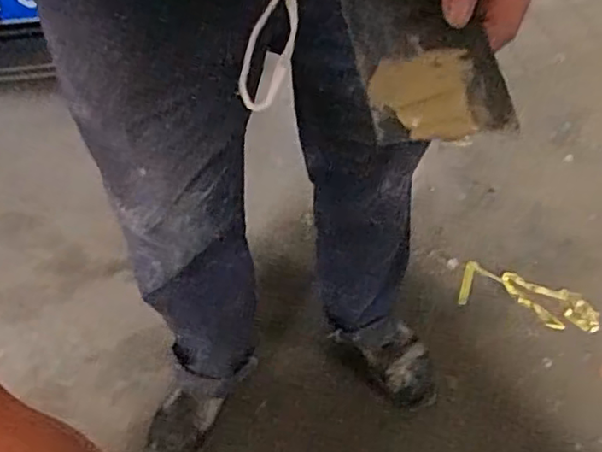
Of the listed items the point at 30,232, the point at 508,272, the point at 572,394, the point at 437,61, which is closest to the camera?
the point at 437,61

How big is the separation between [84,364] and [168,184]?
52.2cm

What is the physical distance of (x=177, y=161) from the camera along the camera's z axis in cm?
68.1

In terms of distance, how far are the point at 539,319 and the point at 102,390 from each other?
2.504 ft

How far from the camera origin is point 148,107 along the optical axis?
62.7 cm

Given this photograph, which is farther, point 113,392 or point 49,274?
point 49,274

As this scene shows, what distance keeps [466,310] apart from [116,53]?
2.540ft

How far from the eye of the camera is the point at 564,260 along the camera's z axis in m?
1.167

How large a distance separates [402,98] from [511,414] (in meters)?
0.823

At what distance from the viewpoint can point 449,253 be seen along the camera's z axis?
3.864 ft

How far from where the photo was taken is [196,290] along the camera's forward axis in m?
0.881

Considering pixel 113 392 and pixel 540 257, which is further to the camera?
pixel 540 257

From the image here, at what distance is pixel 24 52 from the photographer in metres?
1.095

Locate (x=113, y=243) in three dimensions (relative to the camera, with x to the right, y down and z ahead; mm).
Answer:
(-376, 35, 1249)

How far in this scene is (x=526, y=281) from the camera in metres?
1.122

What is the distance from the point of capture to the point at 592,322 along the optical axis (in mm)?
1057

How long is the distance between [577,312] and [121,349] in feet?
2.637

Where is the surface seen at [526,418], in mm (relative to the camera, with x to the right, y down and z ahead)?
(374, 318, 1003)

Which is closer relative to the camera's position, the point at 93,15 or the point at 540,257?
the point at 93,15

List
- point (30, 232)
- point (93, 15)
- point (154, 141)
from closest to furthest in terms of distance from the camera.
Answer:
point (93, 15) < point (154, 141) < point (30, 232)

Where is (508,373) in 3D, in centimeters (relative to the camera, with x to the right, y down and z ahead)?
(35.8, 25.5, 104.8)

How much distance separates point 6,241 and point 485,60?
117.0 centimetres

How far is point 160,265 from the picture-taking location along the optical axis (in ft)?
2.516
